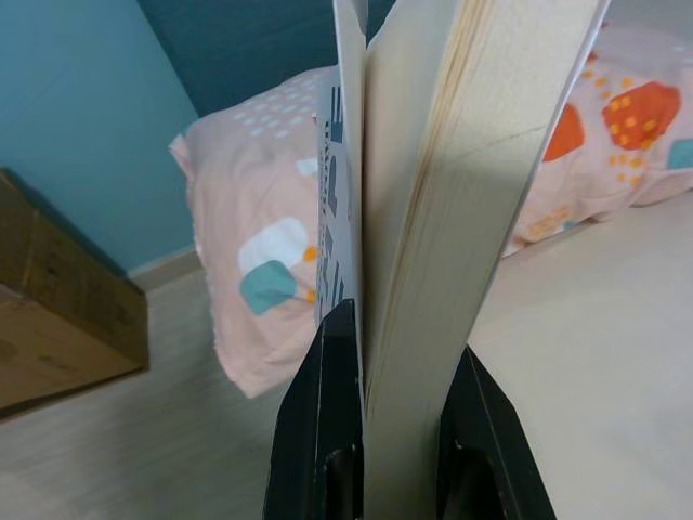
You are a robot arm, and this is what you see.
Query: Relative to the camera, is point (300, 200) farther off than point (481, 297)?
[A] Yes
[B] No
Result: A
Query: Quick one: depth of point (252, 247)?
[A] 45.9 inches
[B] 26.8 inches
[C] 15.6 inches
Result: C
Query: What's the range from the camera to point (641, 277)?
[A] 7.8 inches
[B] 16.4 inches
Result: B
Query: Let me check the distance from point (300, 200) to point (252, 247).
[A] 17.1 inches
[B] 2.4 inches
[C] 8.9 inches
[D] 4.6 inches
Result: B
